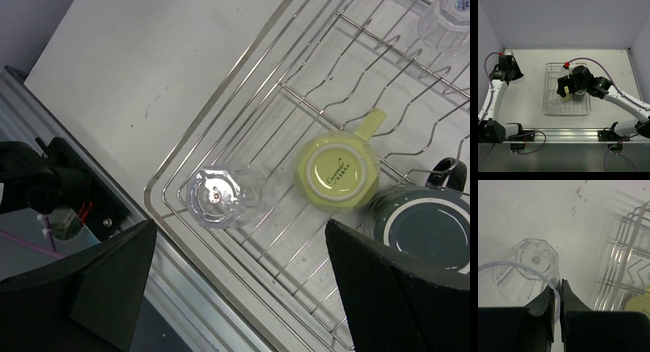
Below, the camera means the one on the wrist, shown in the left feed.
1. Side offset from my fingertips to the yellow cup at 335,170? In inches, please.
3.2 in to the right.
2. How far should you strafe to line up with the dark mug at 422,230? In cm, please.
15.2 cm to the right.
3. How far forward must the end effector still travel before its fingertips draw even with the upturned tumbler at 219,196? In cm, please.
Approx. 9.5 cm.
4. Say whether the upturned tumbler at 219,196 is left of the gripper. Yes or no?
Yes.
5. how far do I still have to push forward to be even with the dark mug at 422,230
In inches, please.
Approx. 1.5 in.
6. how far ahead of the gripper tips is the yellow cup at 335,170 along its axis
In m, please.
Approx. 0.078 m.
